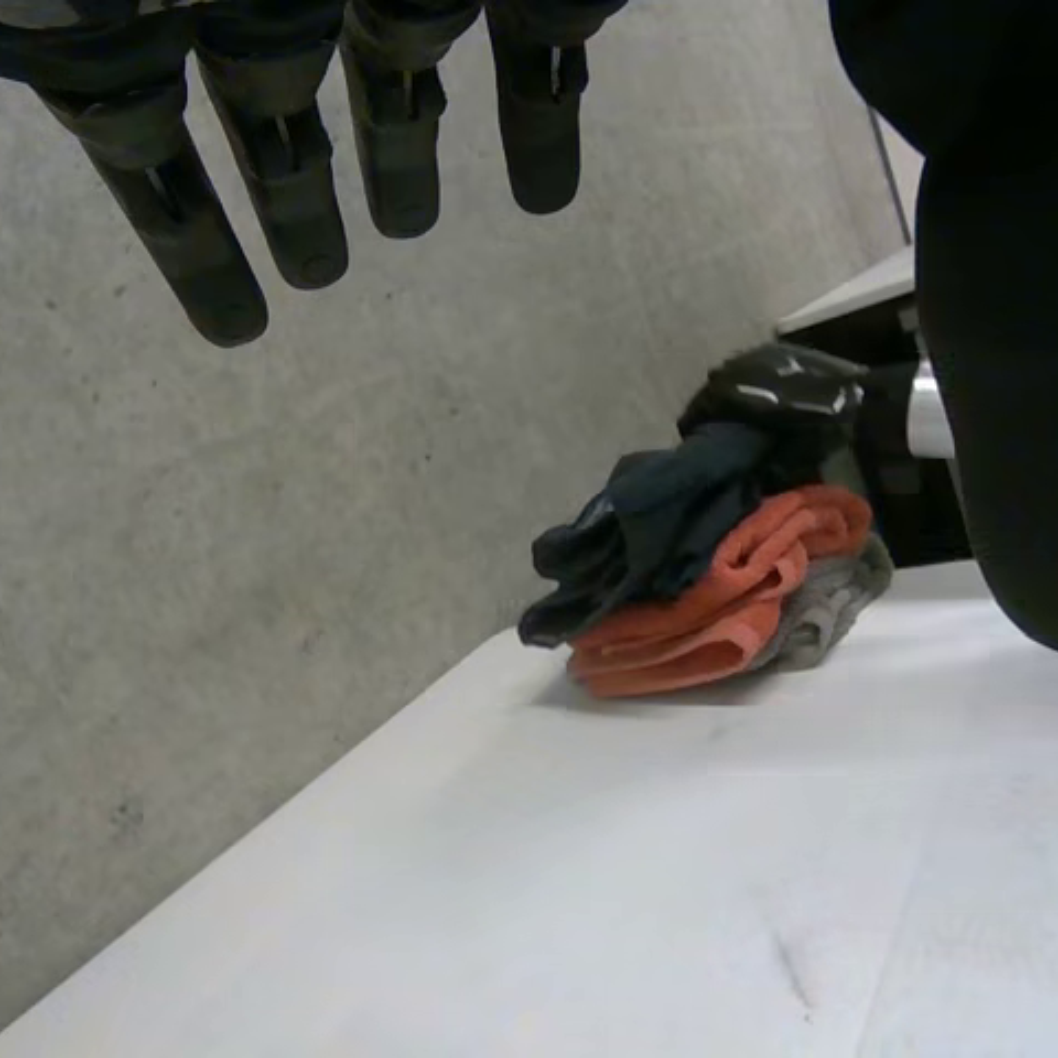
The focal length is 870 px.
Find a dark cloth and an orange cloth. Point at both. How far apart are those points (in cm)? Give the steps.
Dark cloth: at (642, 541), depth ≈ 57.3 cm
Orange cloth: at (702, 638), depth ≈ 57.7 cm
Difference across the image ≈ 7.6 cm
Depth difference = 57.7 - 57.3 = 0.4 cm
Distance = √(difference across the image² + depth difference²) = √(7.6² + 0.4²) = 7.6 cm
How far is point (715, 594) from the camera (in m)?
0.562
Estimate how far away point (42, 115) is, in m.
0.677
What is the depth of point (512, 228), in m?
1.108
